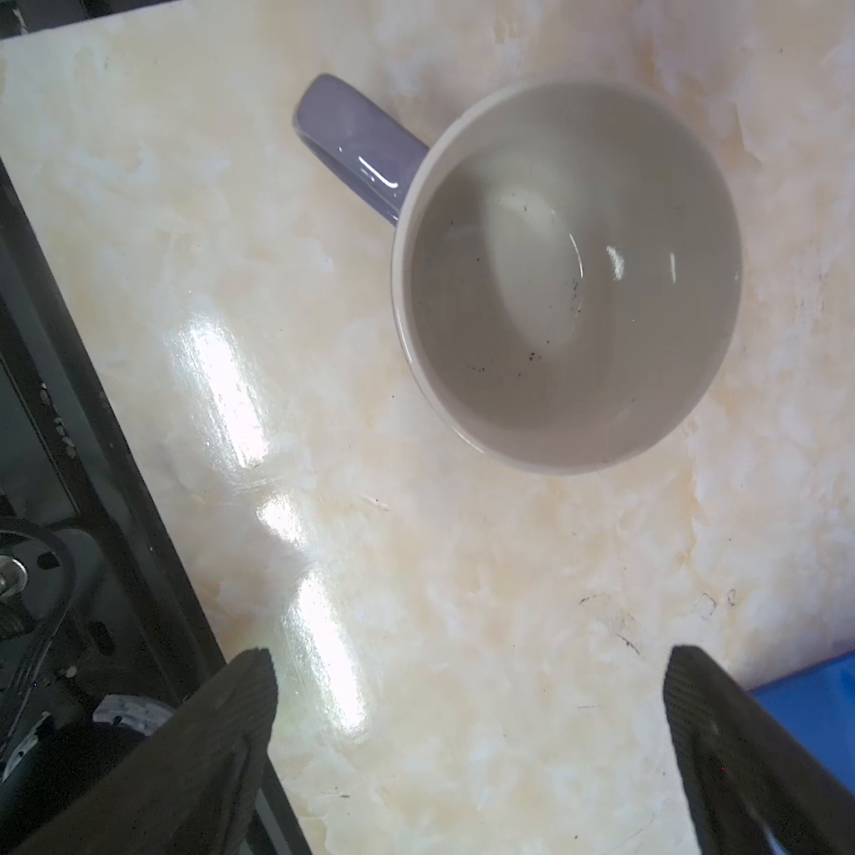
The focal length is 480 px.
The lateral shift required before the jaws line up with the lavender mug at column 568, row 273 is 4.5 centimetres to the right.
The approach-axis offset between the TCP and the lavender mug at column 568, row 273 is 13.4 centimetres.
